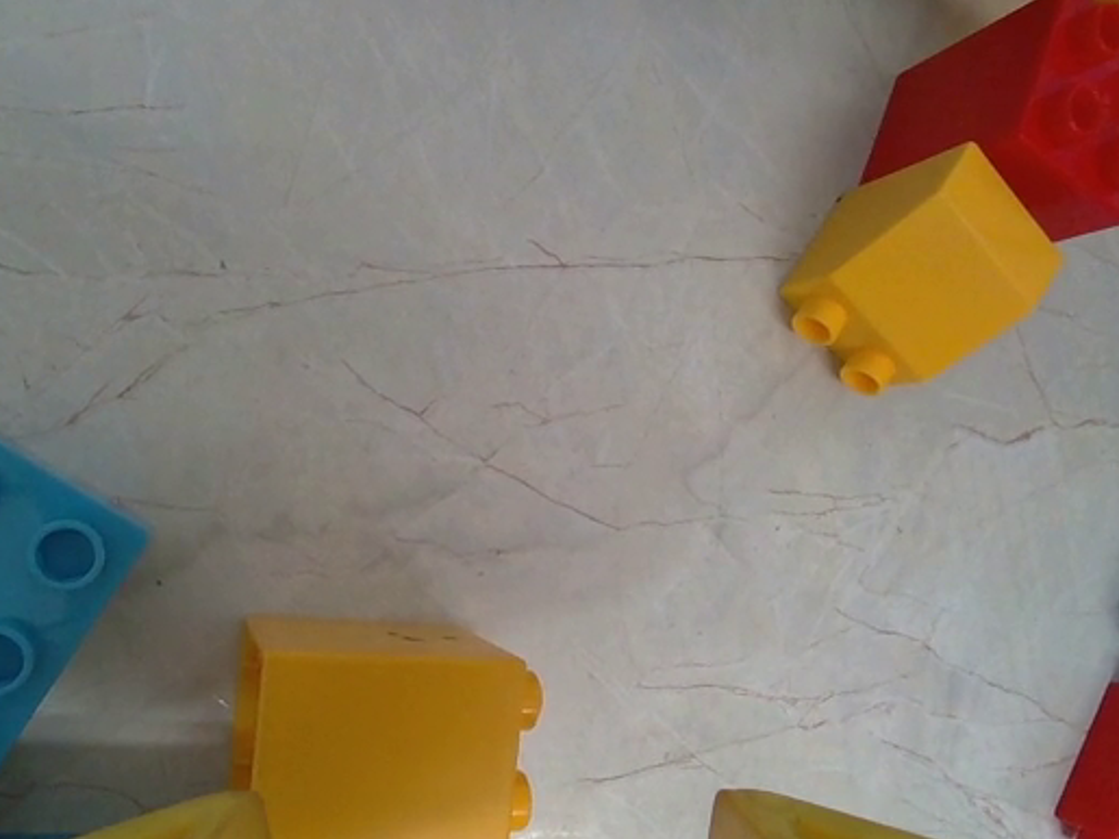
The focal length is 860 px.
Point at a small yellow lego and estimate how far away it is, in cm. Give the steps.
Pixel: (931, 257)
Endpoints: (859, 189), (967, 352)
Size in the image = √((967 - 859)² + (352 - 189)²) = 196 px
Actual size ≈ 3.9 cm
Depth = focal length · actual size / size in the image = 860 · 3.9 / 196 = 17.1 cm
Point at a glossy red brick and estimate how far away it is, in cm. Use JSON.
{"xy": [1061, 94], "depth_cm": 14.7}
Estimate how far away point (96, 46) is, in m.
0.130
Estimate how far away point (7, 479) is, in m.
0.112
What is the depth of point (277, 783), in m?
0.114
